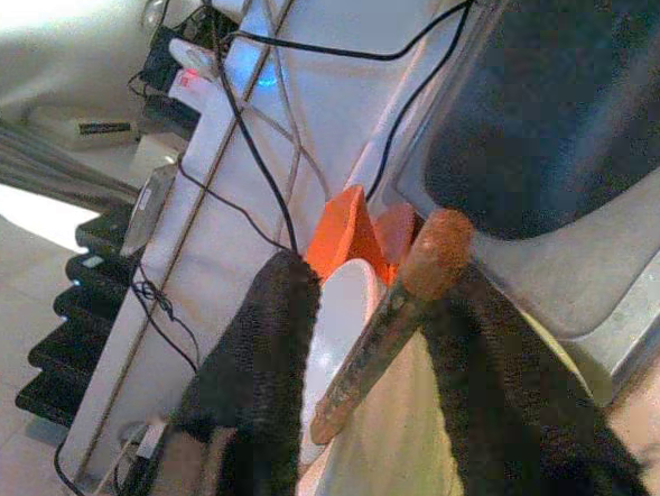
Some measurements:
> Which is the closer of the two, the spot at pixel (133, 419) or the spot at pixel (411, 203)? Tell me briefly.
The nearer one is the spot at pixel (411, 203).
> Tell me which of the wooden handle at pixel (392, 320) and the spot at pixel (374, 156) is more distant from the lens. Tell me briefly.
the spot at pixel (374, 156)
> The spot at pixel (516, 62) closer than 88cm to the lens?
Yep
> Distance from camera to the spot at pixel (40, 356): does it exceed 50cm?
Yep
